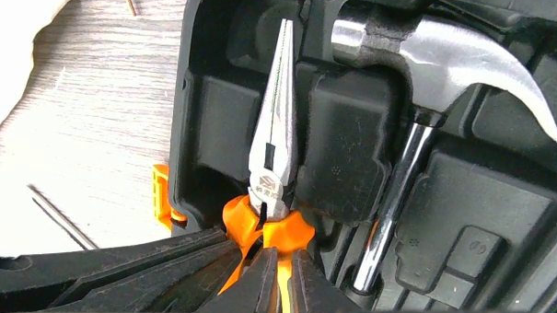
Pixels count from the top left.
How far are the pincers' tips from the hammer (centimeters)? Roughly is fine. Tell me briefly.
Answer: Roughly 9 cm.
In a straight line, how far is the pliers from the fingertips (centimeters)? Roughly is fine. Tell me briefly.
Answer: Something like 2 cm.
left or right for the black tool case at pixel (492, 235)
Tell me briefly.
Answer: From what I can see, right.
